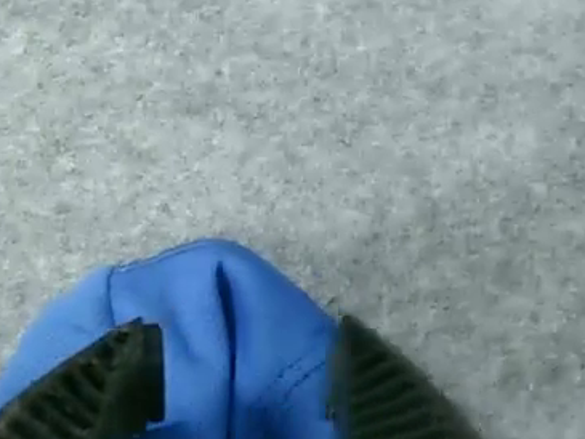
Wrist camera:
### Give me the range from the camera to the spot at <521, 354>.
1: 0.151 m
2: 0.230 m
1: 0.151 m

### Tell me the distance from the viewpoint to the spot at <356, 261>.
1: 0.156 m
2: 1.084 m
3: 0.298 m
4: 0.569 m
1: 0.156 m

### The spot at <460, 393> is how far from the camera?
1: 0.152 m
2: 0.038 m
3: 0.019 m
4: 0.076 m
1: 0.152 m

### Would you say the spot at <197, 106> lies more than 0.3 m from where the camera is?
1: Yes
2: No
2: No

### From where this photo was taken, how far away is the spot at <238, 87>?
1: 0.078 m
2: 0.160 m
2: 0.160 m

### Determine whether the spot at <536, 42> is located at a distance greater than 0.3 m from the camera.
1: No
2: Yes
1: No

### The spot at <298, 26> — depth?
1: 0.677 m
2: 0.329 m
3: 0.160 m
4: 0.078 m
3: 0.160 m

